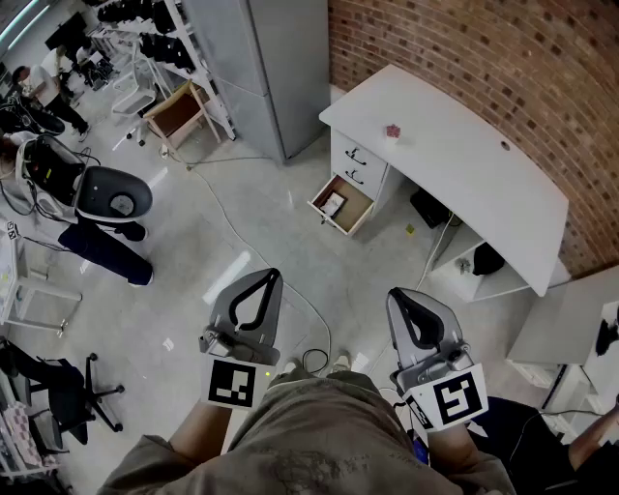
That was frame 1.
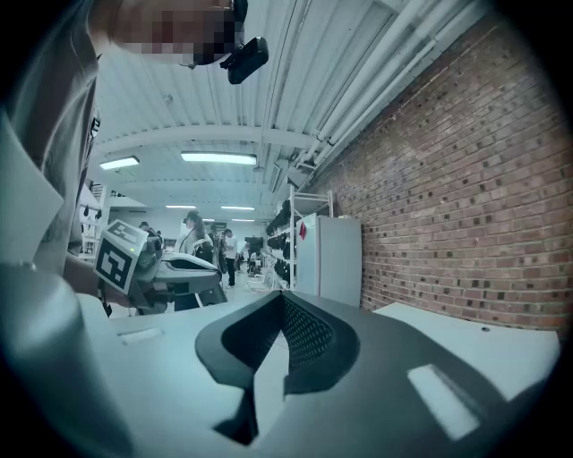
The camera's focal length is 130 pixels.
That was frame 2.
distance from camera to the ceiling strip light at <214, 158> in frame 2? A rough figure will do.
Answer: 1.8 m
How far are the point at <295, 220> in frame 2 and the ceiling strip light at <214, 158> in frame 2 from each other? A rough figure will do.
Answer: 1.6 m
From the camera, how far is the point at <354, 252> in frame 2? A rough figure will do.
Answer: 1.2 m
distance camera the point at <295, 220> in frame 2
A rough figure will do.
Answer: 1.9 m
